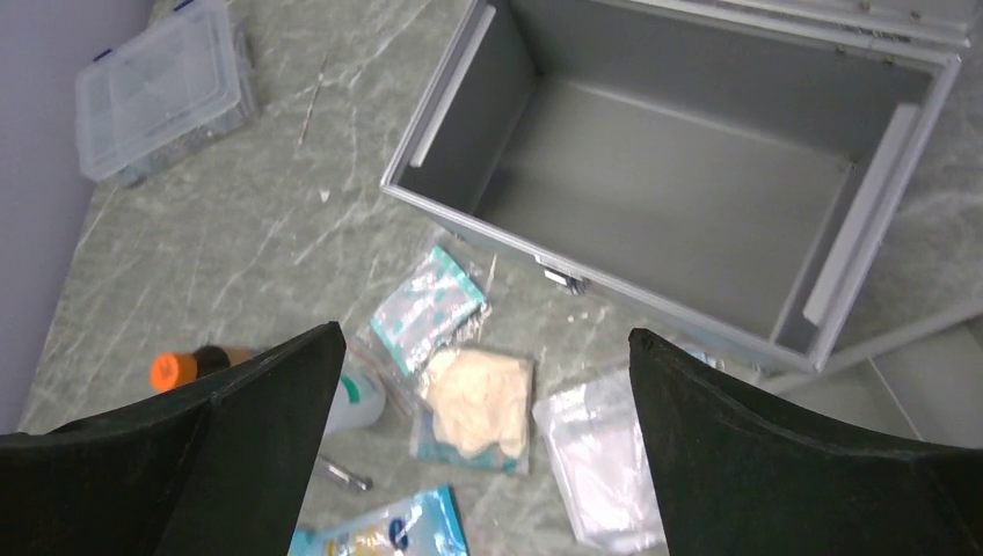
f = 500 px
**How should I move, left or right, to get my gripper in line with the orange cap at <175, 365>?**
I'm going with left.

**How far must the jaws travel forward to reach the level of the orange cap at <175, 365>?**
Roughly 3.9 in ahead of the tips.

